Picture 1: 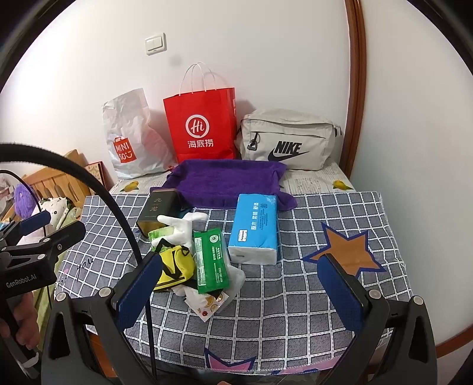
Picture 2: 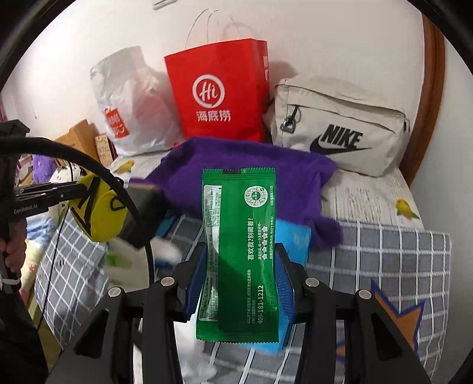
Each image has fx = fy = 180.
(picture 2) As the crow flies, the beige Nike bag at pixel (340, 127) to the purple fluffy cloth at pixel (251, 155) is 21 centimeters.
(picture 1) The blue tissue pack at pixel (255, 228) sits 34 centimeters from the camera.
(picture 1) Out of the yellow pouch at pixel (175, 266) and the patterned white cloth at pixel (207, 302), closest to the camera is the patterned white cloth.
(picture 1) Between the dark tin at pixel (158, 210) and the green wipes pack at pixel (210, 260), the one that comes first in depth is the green wipes pack.
